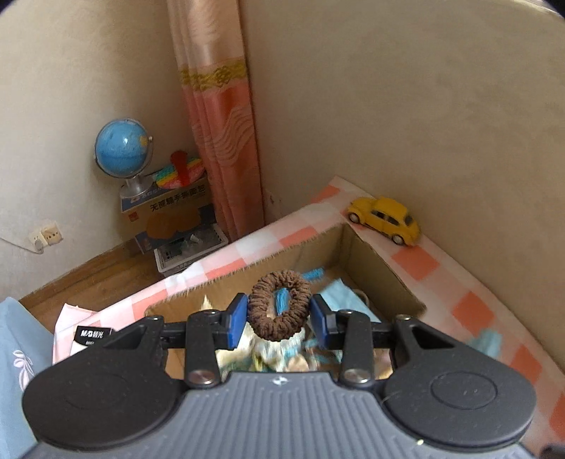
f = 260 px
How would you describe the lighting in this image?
The scene is lit by soft, warm-toned light.
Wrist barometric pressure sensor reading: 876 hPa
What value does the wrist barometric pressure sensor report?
The wrist barometric pressure sensor reports 876 hPa.
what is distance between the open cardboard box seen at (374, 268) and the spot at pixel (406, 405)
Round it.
Best guess: 22 centimeters.
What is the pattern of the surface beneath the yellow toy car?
The surface has a checked pattern.
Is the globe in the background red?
No, it is blue.
